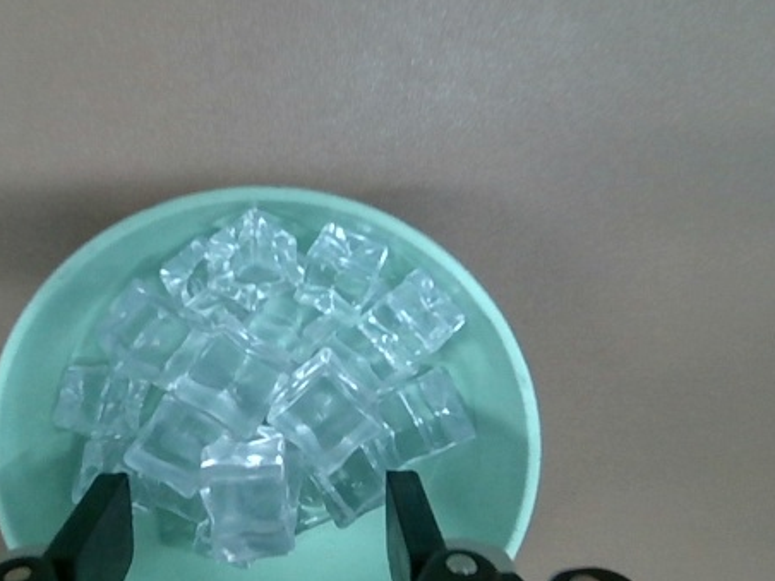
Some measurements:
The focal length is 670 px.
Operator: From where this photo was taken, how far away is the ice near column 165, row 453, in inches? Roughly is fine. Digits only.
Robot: 7
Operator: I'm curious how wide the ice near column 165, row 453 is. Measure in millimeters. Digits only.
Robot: 18
